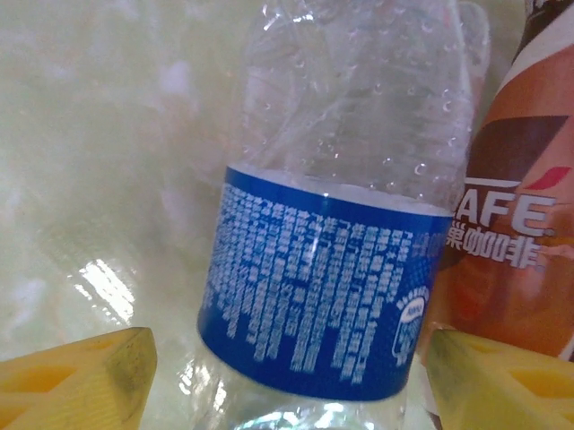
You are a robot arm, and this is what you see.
Q: False or true: from the camera, it is false that the blue label near (323,305) is left of the brown coffee bottle near (516,206)?
1) true
2) false
A: 2) false
Q: In pixel coordinates, is x of the brown coffee bottle near (516,206) minus x of the blue label near (323,305) positive or negative?
1) positive
2) negative
A: 1) positive
Q: If you crop this photo a little at a time from the top edge, which of the blue label near (323,305) or the brown coffee bottle near (516,206) gets cut off first?
1) the blue label
2) the brown coffee bottle
A: 2) the brown coffee bottle
